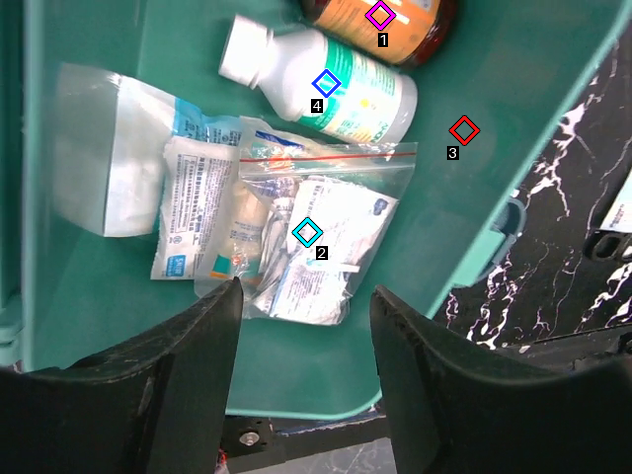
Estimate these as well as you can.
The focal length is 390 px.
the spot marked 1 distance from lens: 17.3 cm
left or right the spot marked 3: right
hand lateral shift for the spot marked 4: right: 0.9 cm
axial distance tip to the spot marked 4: 9.3 cm
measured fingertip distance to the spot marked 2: 5.8 cm
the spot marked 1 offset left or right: right: 3.3 cm
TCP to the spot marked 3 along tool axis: 6.4 cm
